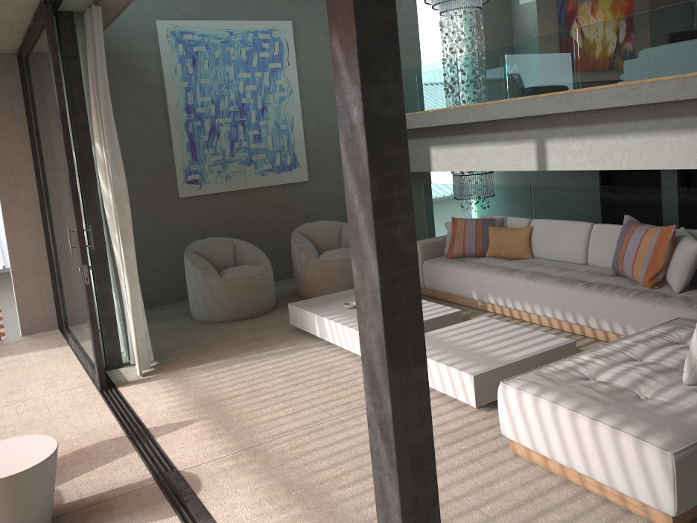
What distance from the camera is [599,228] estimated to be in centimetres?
583

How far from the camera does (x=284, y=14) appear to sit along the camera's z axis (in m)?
8.15

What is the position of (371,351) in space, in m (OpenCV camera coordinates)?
(0.06, 0.23, 1.69)

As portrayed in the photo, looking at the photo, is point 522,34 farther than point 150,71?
Yes

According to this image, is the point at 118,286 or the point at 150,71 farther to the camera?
the point at 150,71

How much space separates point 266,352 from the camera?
566 centimetres

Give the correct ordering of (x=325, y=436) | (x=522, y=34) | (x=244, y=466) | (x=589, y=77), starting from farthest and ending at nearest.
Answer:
(x=522, y=34) > (x=589, y=77) > (x=325, y=436) > (x=244, y=466)

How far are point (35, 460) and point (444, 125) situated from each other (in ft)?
20.1

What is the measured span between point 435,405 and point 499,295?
1960 millimetres

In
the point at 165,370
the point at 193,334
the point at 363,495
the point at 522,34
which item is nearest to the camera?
the point at 363,495

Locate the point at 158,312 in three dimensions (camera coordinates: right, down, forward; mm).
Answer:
(-2137, 571, 7464)

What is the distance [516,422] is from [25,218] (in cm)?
569

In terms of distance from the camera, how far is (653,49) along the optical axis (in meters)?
5.40

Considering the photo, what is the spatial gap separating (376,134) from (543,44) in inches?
216

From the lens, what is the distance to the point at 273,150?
325 inches

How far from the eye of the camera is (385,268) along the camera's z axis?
1.60 metres

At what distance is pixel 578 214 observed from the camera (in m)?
7.16

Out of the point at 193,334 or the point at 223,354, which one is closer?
the point at 223,354

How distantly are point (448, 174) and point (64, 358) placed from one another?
604cm

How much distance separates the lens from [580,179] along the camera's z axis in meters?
8.48

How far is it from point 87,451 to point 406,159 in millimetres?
3410

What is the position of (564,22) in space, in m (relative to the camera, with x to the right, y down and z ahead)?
(3.32, -3.67, 9.91)

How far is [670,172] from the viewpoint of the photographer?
24.3 feet
